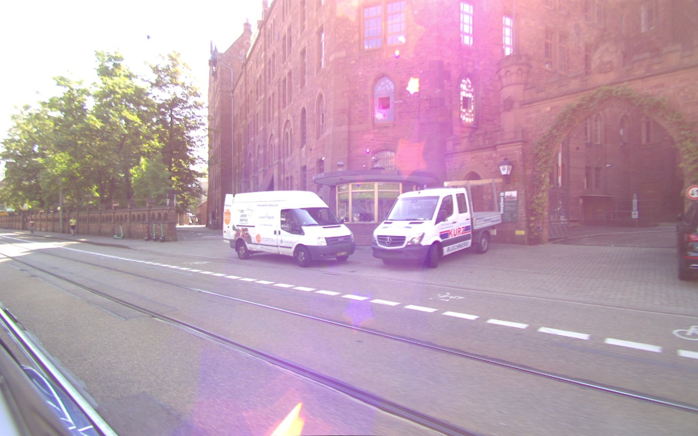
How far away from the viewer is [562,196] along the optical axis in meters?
15.3

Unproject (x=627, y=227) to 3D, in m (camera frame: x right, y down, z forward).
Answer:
(15.64, 0.57, 19.97)

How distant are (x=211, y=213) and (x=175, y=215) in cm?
4353

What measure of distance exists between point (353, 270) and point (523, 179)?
8193 millimetres

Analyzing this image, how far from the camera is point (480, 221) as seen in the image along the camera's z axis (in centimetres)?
1251

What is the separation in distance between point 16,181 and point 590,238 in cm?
7649

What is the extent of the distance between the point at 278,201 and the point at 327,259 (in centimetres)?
284

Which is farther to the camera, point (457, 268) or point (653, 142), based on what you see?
point (653, 142)

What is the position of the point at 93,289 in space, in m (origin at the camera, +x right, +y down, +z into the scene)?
(-5.53, 1.57, 8.03)

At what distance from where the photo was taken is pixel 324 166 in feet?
65.5

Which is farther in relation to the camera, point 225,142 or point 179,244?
point 225,142

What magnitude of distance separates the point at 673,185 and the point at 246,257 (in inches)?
1042

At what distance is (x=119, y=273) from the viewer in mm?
10724

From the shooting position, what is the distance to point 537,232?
14.2 metres

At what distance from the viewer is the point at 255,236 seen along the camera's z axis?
13409 mm

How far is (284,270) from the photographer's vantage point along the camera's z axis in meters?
11.3

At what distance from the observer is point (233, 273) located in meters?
10.4

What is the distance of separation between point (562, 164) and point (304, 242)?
12395 mm

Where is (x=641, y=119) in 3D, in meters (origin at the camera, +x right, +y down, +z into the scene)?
(20.19, -6.43, 24.59)

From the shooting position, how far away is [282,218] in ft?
41.2

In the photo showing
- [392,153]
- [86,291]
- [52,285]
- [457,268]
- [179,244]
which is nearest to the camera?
[86,291]

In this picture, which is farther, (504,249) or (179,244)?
(179,244)

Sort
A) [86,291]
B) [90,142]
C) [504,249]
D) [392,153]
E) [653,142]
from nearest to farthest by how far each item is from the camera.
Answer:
[86,291], [504,249], [392,153], [653,142], [90,142]
